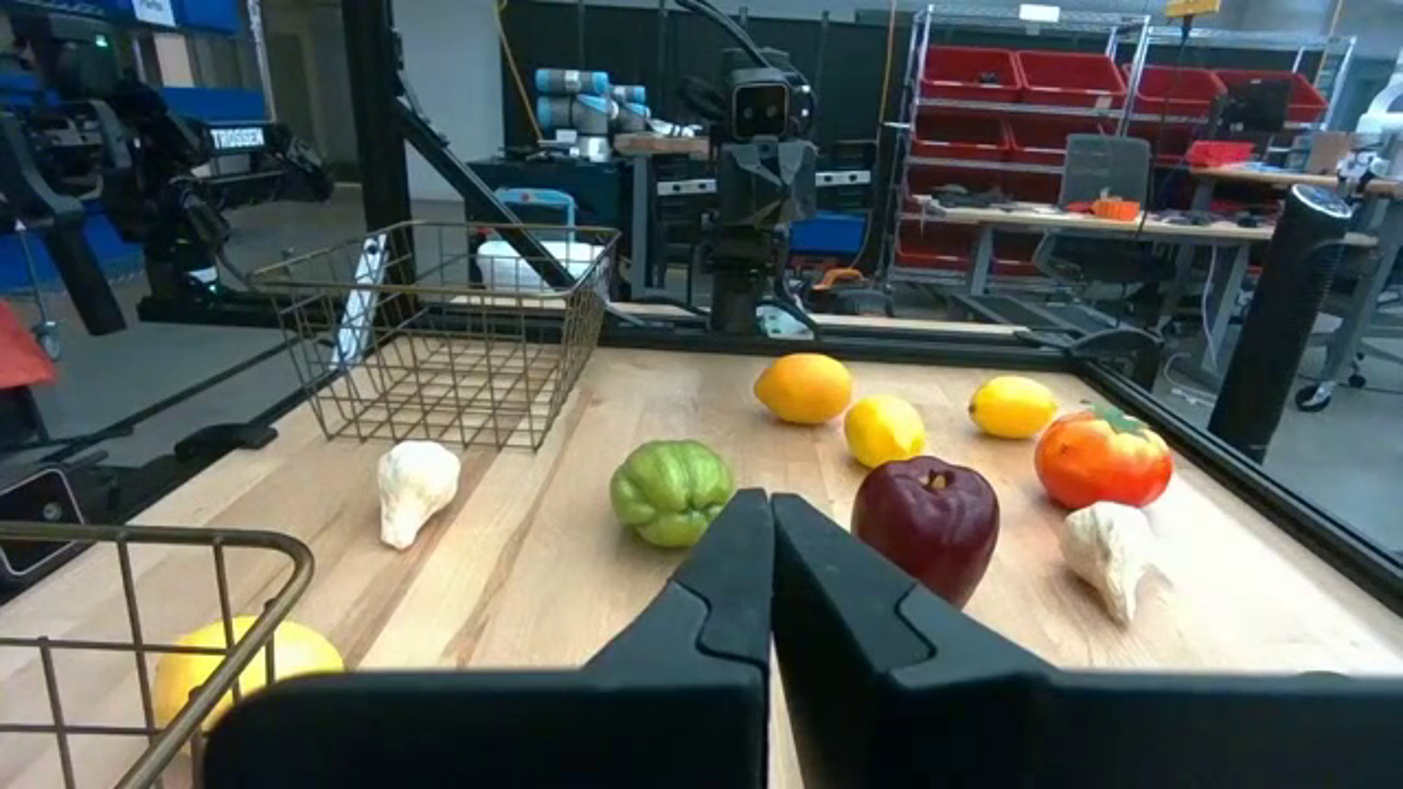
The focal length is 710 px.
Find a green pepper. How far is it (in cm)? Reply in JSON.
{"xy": [669, 485], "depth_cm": 38.7}
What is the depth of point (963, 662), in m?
0.058
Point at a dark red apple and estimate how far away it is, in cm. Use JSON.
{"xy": [928, 502], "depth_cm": 33.1}
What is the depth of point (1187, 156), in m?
3.568
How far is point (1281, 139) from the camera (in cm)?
367.7
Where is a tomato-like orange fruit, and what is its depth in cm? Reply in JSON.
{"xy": [1103, 459], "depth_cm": 45.1}
